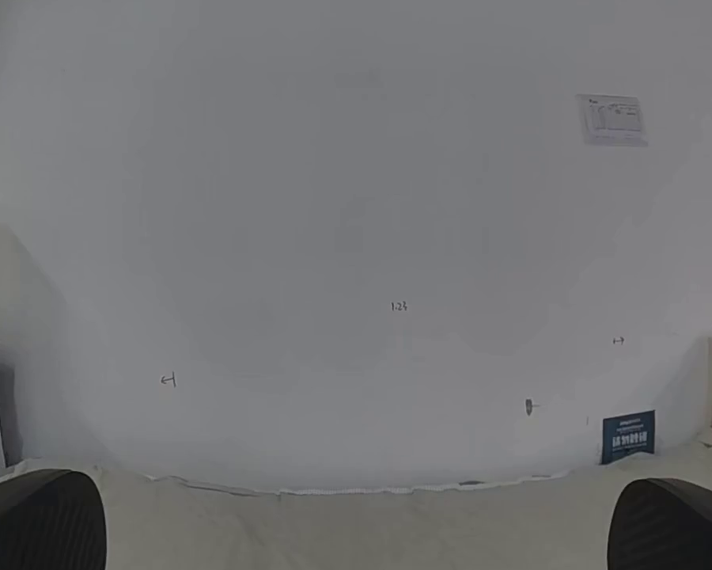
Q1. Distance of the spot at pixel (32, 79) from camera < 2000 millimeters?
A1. yes

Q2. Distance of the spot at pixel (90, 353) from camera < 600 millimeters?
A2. no

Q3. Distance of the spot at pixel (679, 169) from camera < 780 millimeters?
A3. no

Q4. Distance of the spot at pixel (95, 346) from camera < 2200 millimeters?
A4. yes

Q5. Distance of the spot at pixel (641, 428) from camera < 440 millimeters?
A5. no

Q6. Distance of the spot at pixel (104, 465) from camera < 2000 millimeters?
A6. yes

